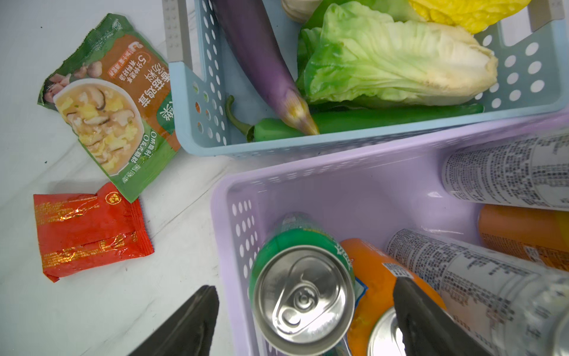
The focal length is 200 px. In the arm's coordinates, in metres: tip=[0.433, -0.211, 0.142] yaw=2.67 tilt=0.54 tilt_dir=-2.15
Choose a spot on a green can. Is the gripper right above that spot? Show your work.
Green can: pixel (301, 284)
Going straight down, the gripper lands at: (290, 283)
Offset right in the image ≈ 0.005 m
Offset up in the image ≈ -0.001 m
Image right, in the arm's axes = (cos(yaw), sin(yaw)) = (cos(2.67), sin(2.67)) = (-0.891, 0.454)
Image up, in the arm's axes = (-sin(yaw), cos(yaw)) = (-0.454, -0.891)
Move = offset right × image right + offset up × image up = 0.005 × (-0.891, 0.454) + (-0.001) × (-0.454, -0.891) = (-0.004, 0.003) m
Target = tip + move = (0.433, -0.211) + (-0.004, 0.003) = (0.429, -0.208) m
Distance to move = √((-0.004)² + 0.003²) = 0.005 m
Lined up (within 0.02 m)? 0.005 < 0.02, so yes
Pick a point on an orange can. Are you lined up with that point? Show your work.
Orange can: pixel (378, 270)
Going straight down, the gripper lands at: (290, 283)
Offset right in the image ≈ 0.060 m
Offset up in the image ≈ -0.005 m, after correcting for the viewing angle (in raw pixels, the point is above the landing spot)
Image right, in the arm's axes = (cos(yaw), sin(yaw)) = (cos(2.67), sin(2.67)) = (-0.891, 0.454)
Image up, in the arm's axes = (-sin(yaw), cos(yaw)) = (-0.454, -0.891)
Move = offset right × image right + offset up × image up = 0.060 × (-0.891, 0.454) + (-0.005) × (-0.454, -0.891) = (-0.051, 0.032) m
Target = tip + move = (0.433, -0.211) + (-0.051, 0.032) = (0.382, -0.179) m
Distance to move = √((-0.051)² + 0.032²) = 0.060 m
Lined up (within 0.02 m)? 0.060 ≥ 0.02, so no
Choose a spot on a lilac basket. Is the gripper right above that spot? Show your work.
Lilac basket: pixel (372, 190)
Going straight down, the gripper lands at: (290, 283)
Offset right in the image ≈ 0.094 m
Offset up in the image ≈ 0.045 m
Image right, in the arm's axes = (cos(yaw), sin(yaw)) = (cos(2.67), sin(2.67)) = (-0.891, 0.454)
Image up, in the arm's axes = (-sin(yaw), cos(yaw)) = (-0.454, -0.891)
Move = offset right × image right + offset up × image up = 0.094 × (-0.891, 0.454) + 0.045 × (-0.454, -0.891) = (-0.104, 0.003) m
Target = tip + move = (0.433, -0.211) + (-0.104, 0.003) = (0.329, -0.208) m
Distance to move = √((-0.104)² + 0.003²) = 0.104 m
Lined up (within 0.02 m)? 0.104 ≥ 0.02, so no
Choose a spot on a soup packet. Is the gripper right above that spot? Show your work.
Soup packet: pixel (107, 90)
Going straight down, the gripper lands at: (290, 283)
Offset right in the image ≈ -0.179 m
Offset up in the image ≈ 0.140 m
Image right, in the arm's axes = (cos(yaw), sin(yaw)) = (cos(2.67), sin(2.67)) = (-0.891, 0.454)
Image up, in the arm's axes = (-sin(yaw), cos(yaw)) = (-0.454, -0.891)
Move = offset right × image right + offset up × image up = -0.179 × (-0.891, 0.454) + 0.140 × (-0.454, -0.891) = (0.096, -0.206) m
Target = tip + move = (0.433, -0.211) + (0.096, -0.206) = (0.529, -0.417) m
Distance to move = √(0.096² + (-0.206)²) = 0.227 m
Lined up (within 0.02 m)? 0.227 ≥ 0.02, so no
